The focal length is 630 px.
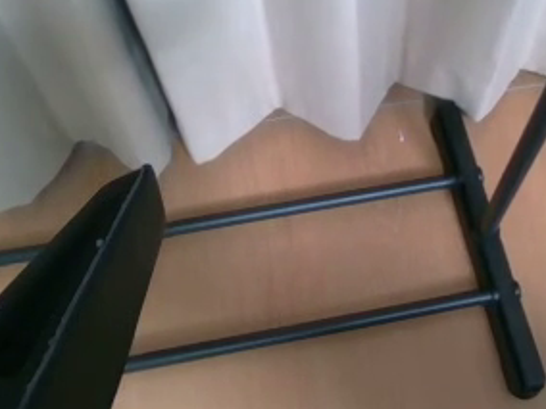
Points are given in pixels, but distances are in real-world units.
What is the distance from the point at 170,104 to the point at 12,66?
0.176 meters

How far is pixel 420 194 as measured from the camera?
2.734 feet

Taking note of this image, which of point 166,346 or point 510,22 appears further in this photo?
point 166,346

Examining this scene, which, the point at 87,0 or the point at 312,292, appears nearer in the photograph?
the point at 87,0

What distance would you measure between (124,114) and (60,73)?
0.278 ft

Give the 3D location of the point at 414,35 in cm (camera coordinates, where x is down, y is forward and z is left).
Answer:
(-21.3, 77.8, -17.9)

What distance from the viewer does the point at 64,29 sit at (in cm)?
62.2

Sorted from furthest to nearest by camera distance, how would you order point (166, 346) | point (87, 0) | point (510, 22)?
point (166, 346), point (510, 22), point (87, 0)

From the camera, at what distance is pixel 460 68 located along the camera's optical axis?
0.780 m

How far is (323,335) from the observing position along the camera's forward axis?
0.753 meters

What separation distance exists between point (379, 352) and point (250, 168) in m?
0.304

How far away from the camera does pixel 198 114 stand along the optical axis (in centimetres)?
75.5

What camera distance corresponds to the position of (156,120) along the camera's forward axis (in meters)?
0.761

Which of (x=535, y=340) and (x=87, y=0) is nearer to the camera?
(x=87, y=0)

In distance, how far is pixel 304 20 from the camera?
672 mm

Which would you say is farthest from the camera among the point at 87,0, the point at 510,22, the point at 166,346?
the point at 166,346

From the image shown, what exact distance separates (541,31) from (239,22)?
1.361 feet

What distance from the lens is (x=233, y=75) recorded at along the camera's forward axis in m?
0.754

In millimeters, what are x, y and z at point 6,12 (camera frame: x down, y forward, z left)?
(-196, 678, 268)

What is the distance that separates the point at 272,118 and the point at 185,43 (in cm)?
26.5

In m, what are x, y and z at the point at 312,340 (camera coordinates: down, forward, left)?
(0.166, 0.762, -0.049)

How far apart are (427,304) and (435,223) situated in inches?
4.73

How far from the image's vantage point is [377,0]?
25.98 inches
